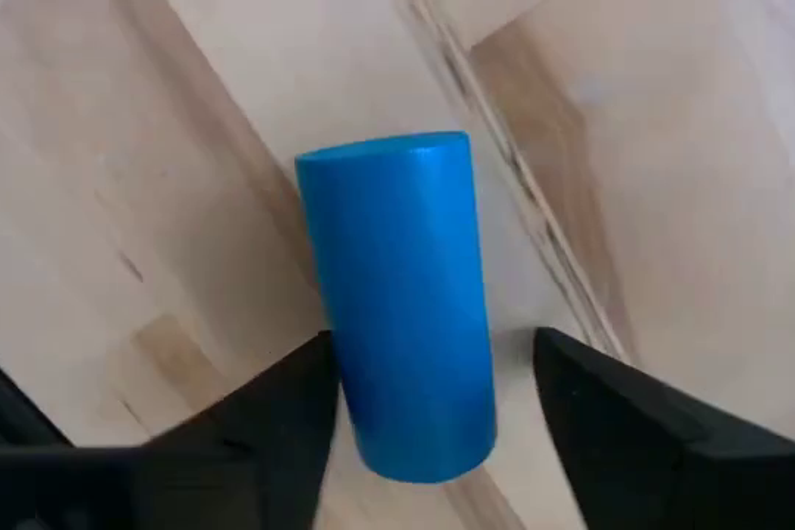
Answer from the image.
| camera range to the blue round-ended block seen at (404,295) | 7.9 centimeters |
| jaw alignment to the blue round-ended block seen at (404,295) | Left: 1.0 centimeters / up: 2.4 centimeters |
